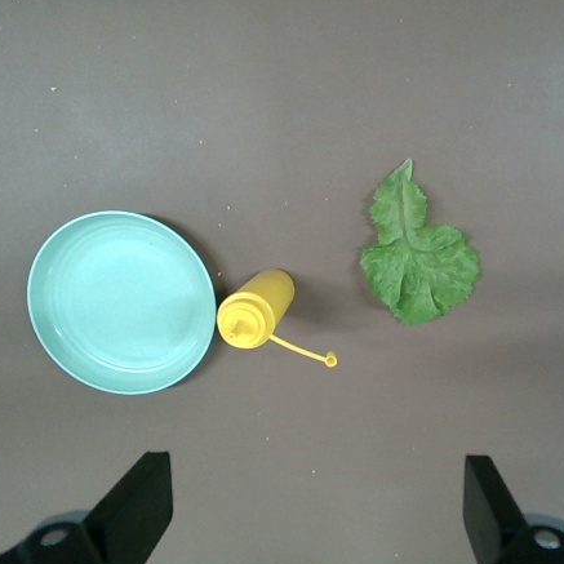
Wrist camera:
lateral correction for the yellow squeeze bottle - Left by 0.070m.
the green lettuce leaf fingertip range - 0.385m.
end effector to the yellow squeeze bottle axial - 0.234m.
